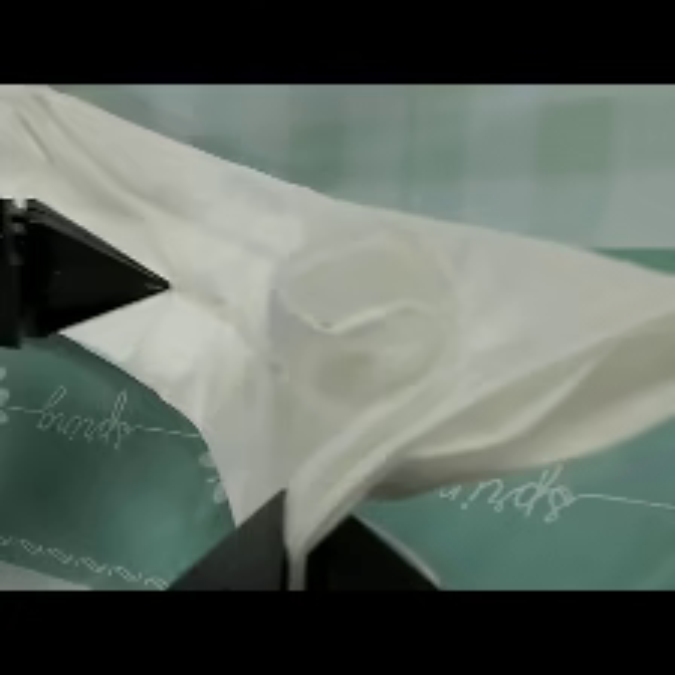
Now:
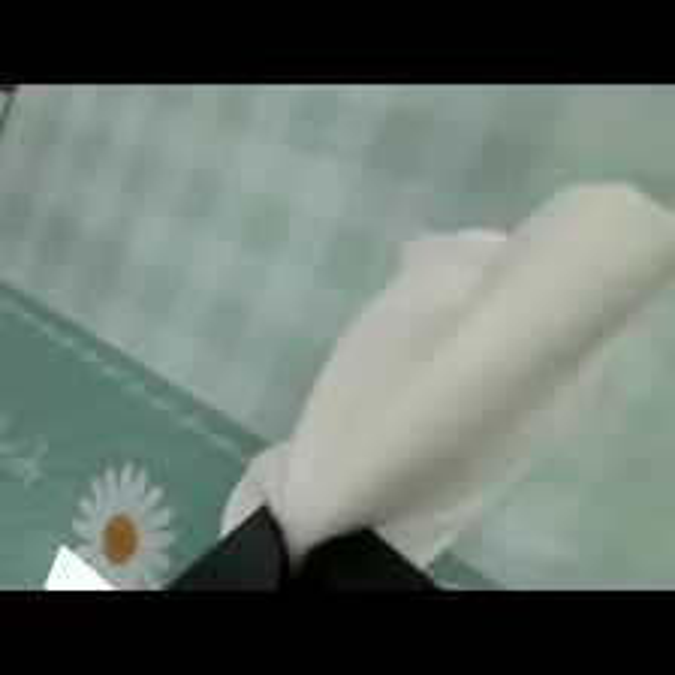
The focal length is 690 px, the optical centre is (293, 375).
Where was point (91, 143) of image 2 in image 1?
out of view
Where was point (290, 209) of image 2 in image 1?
out of view
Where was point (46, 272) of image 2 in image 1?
out of view
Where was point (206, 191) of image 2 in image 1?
out of view
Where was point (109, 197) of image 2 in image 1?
out of view
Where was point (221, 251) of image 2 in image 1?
out of view
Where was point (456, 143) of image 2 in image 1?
out of view
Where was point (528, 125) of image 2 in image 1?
out of view
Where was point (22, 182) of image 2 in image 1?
out of view
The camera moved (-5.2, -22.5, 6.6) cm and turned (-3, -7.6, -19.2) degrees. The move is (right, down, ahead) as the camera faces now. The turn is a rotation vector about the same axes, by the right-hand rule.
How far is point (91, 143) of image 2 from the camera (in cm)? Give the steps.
Match in image 1: out of view, so can't triangulate
Estimated depth ~ 65.2 cm
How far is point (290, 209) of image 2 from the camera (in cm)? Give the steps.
Match in image 1: out of view, so can't triangulate
Estimated depth ~ 51.4 cm
